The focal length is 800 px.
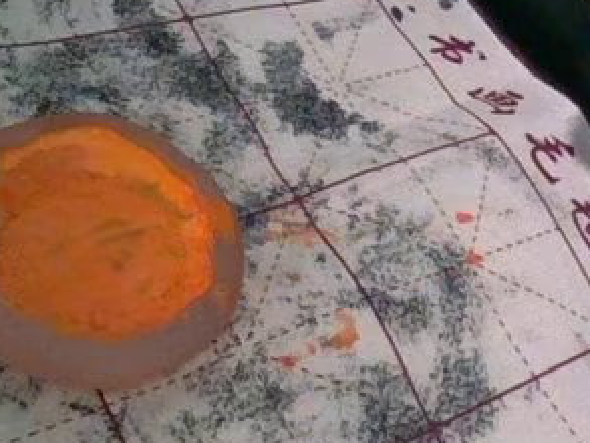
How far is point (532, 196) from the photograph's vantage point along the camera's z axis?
333mm

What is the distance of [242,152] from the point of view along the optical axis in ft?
1.02

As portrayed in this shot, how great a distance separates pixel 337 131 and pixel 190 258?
0.334 feet

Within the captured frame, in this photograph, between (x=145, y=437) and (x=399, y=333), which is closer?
(x=145, y=437)

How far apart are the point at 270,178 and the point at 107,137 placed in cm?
6.4

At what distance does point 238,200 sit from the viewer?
0.980ft

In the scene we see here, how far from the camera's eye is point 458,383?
277 millimetres

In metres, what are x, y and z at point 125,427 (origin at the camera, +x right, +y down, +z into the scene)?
(-0.052, 0.063, 0.236)

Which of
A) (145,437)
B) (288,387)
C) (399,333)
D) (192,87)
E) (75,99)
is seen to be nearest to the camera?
(145,437)

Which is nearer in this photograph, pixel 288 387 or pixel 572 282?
pixel 288 387

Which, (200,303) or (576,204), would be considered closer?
(200,303)

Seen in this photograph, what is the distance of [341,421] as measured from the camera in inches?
10.02

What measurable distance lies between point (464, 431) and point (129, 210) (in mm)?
136

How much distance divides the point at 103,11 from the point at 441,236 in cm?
16.6

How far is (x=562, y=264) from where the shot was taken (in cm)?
32.0

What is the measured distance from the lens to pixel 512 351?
291 millimetres

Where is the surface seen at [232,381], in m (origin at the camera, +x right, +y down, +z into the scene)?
(-0.020, 0.052, 0.252)

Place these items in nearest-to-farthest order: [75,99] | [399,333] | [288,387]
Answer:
1. [288,387]
2. [399,333]
3. [75,99]

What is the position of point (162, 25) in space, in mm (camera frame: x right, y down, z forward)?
(-56, -81, 339)

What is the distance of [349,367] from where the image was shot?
266 mm

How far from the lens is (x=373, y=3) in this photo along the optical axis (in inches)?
15.29

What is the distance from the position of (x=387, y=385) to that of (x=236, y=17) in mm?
179

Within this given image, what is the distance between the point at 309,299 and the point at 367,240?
3.6 cm
